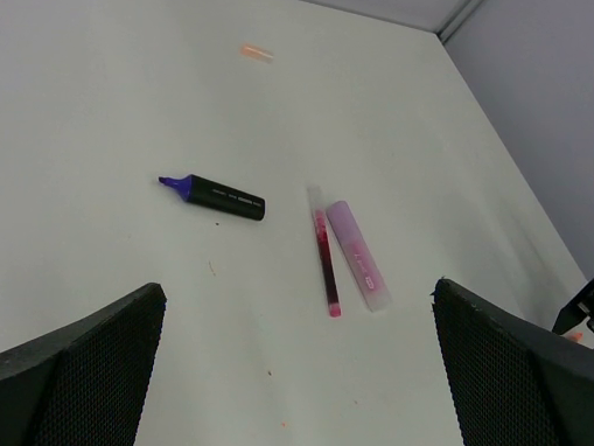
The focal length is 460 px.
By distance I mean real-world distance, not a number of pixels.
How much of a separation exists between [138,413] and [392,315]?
361 mm

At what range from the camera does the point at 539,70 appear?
2.555 ft

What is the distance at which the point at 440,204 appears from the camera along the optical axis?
1.943 feet

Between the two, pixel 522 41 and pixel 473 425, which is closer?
pixel 473 425

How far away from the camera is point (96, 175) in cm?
37.7

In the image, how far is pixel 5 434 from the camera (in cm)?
7.1

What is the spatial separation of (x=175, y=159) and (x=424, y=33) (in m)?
0.617

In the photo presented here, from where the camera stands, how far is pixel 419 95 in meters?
0.713

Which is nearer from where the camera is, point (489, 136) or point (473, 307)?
point (473, 307)

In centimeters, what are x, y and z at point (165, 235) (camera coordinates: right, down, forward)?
(-10.9, 1.0, 38.0)

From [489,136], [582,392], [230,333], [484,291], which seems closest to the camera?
[582,392]

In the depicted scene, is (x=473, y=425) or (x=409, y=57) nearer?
(x=473, y=425)

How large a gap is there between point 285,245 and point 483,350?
33.3cm

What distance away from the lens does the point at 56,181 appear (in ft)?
1.175

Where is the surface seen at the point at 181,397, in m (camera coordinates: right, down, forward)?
(-0.082, 0.124, 0.322)

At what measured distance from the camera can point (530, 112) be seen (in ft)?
2.614

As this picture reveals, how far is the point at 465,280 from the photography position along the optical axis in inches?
21.19

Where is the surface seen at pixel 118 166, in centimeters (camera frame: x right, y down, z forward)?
(-15.2, -4.8, 39.2)

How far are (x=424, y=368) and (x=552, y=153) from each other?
0.523 meters

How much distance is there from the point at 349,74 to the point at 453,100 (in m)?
0.220

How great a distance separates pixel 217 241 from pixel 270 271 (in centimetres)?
5.4

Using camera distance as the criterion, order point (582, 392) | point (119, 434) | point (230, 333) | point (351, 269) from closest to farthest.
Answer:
point (582, 392) < point (119, 434) < point (230, 333) < point (351, 269)

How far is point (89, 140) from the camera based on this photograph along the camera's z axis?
0.391 m
